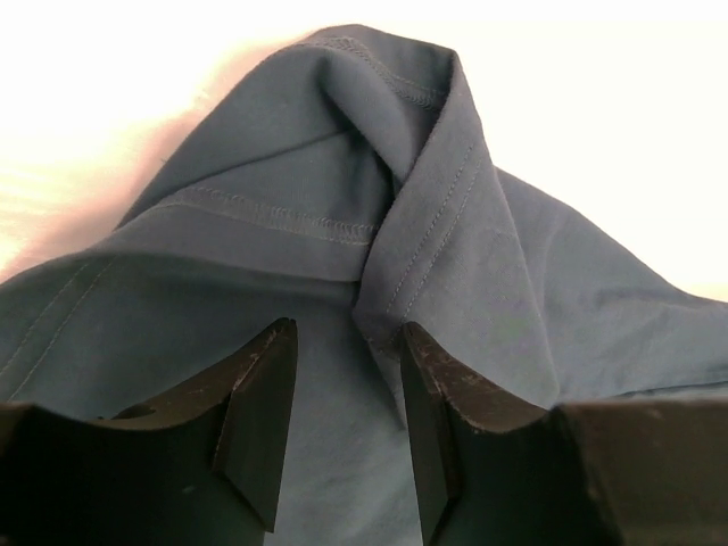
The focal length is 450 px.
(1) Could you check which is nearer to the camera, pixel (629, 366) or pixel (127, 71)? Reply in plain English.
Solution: Pixel (127, 71), I think.
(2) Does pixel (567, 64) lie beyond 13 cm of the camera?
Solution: yes
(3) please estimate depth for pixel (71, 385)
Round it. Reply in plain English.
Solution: Roughly 13 cm.
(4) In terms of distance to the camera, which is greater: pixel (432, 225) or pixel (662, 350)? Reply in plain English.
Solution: Pixel (662, 350) is the farther one.
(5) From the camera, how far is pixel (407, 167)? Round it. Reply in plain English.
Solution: Estimated at 14 cm.
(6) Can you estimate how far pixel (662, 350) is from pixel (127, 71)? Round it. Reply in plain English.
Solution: They're about 28 cm apart.
